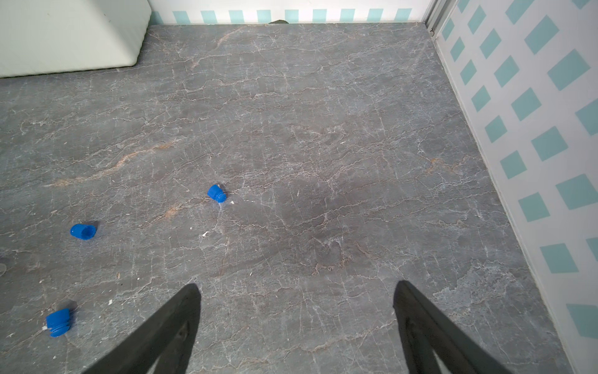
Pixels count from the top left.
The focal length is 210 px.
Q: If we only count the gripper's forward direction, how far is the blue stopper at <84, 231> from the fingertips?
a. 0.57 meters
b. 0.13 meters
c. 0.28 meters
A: b
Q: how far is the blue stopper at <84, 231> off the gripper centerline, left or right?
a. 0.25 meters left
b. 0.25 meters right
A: a
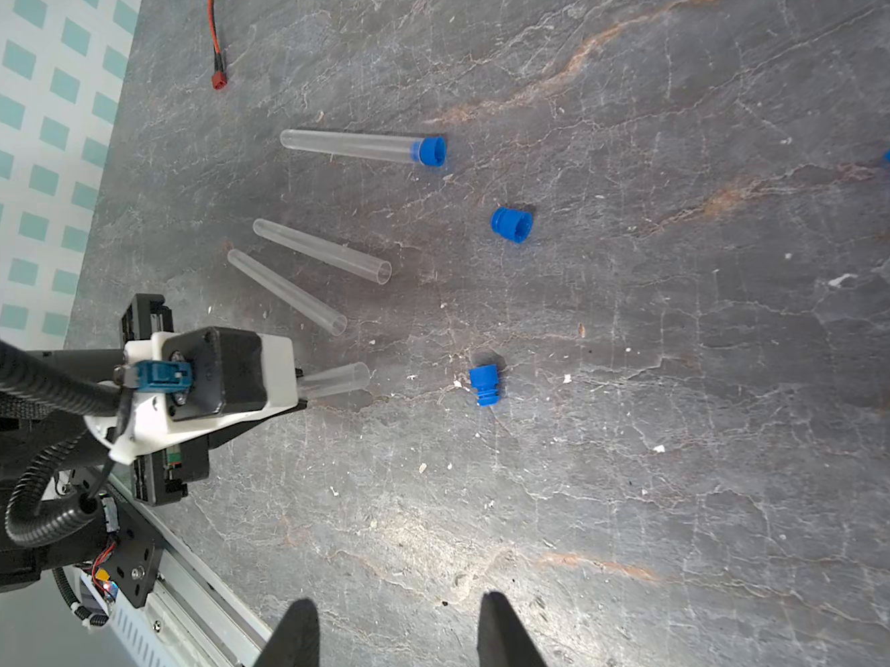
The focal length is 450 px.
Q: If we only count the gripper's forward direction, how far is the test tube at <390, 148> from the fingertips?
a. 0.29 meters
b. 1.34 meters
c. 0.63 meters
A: a
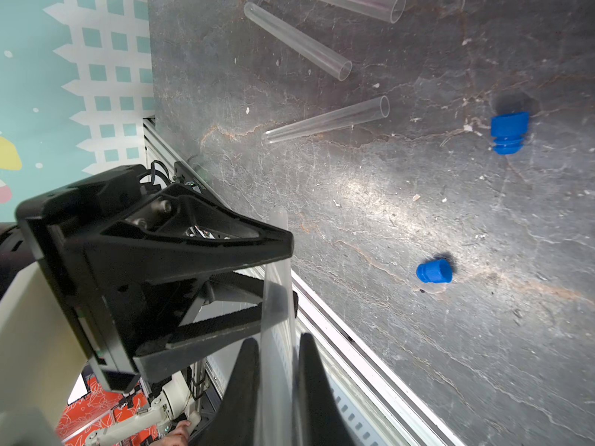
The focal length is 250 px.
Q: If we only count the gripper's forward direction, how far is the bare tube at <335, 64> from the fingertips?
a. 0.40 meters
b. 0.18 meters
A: b
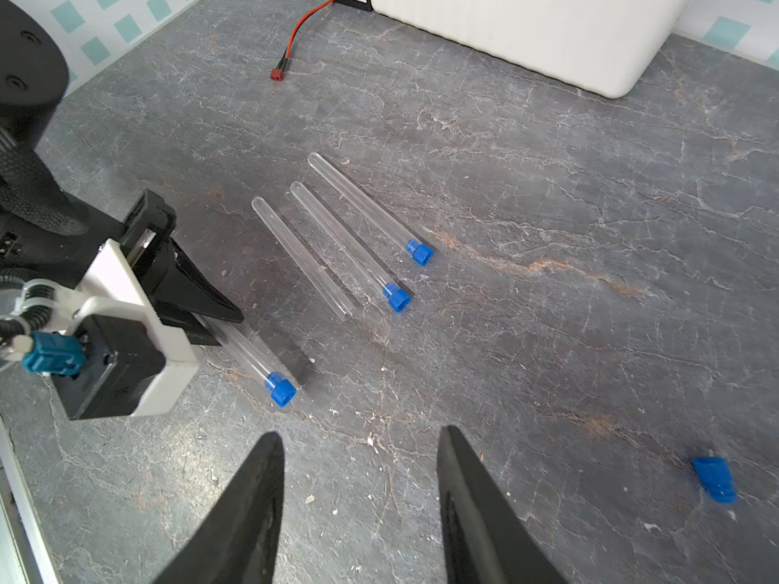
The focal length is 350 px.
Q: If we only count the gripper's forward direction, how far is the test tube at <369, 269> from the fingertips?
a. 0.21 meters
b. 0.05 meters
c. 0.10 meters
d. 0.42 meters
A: a
